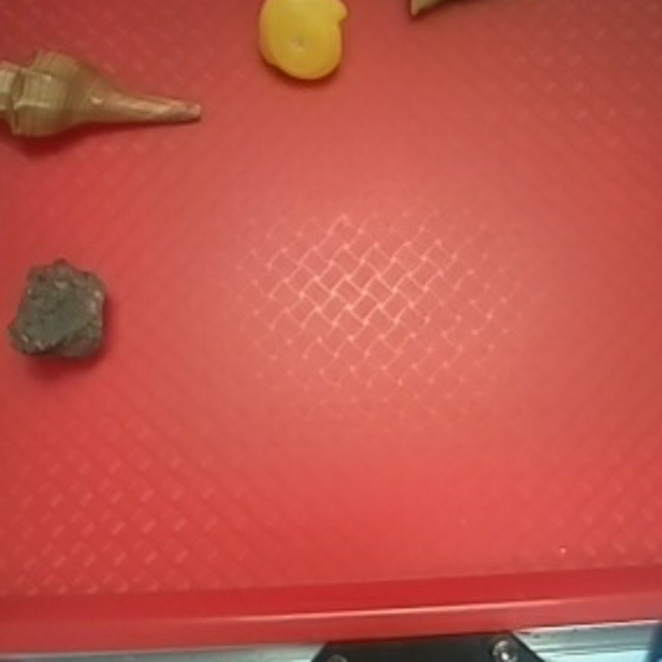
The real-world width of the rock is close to 3 cm.
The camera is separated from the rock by 27 cm.
